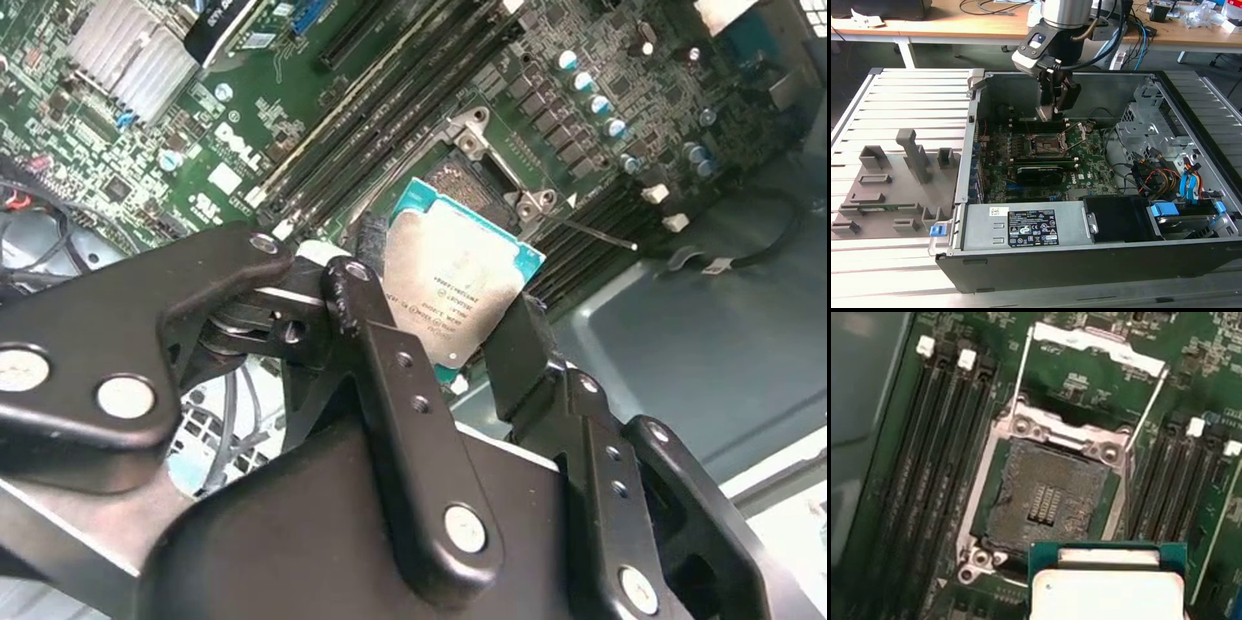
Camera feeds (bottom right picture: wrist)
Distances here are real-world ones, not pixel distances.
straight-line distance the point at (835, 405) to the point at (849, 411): 1.7 centimeters.
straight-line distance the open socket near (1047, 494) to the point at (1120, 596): 13.7 centimeters.
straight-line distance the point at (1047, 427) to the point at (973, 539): 7.0 centimeters.
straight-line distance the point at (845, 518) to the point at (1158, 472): 16.2 centimeters.
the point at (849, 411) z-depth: 23.8 centimeters.
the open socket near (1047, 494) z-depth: 28.1 centimeters.
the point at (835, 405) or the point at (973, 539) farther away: The point at (973, 539).
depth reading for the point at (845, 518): 28.8 centimeters.
